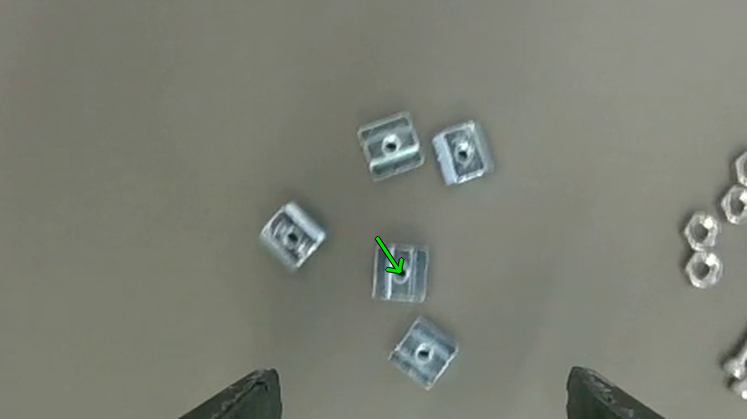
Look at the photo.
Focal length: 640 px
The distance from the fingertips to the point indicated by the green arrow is 97mm.
